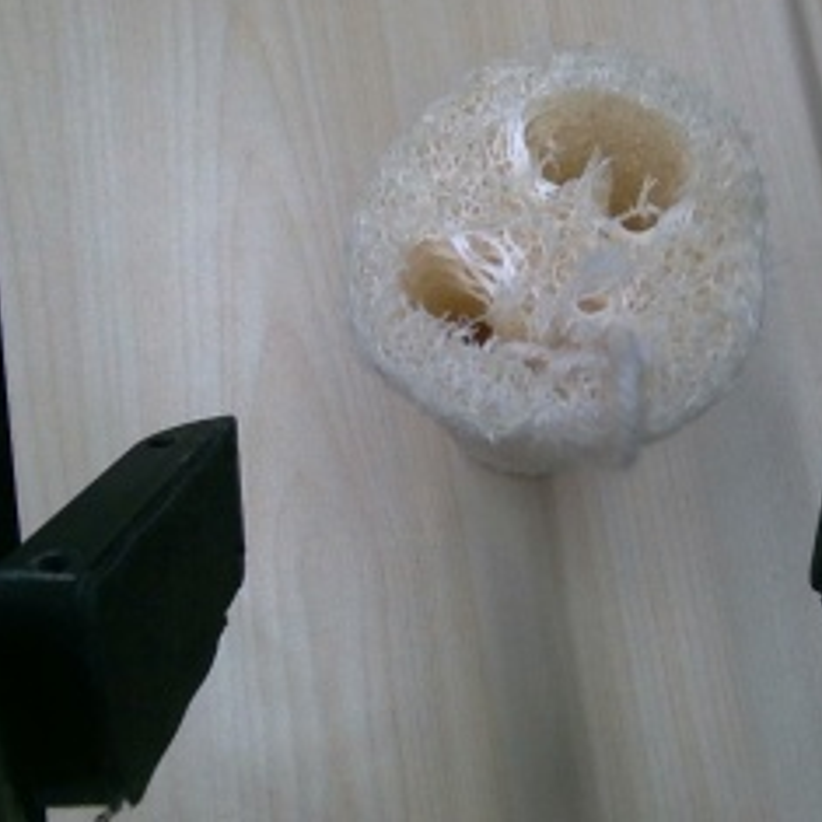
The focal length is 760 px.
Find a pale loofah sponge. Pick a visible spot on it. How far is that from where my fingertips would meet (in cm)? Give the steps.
Where the fingertips would meet: pixel (513, 446), depth ≈ 11.2 cm
Pale loofah sponge: pixel (561, 225), depth ≈ 10.5 cm
Ahead = object depth - fingertip depth = 10.5 - 11.2 = -0.7 cm
Right of the fingertips ≈ 0.6 cm
Down from the fingertips ≈ -3.1 cm
Distance = sqrt(ahead^2 + right^2 + down^2) = sqrt((-0.7)^2 + 0.6^2 + (-3.1)^2) = 3.2 cm
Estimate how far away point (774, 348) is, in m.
0.181
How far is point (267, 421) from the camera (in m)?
0.185
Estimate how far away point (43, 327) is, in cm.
19.0
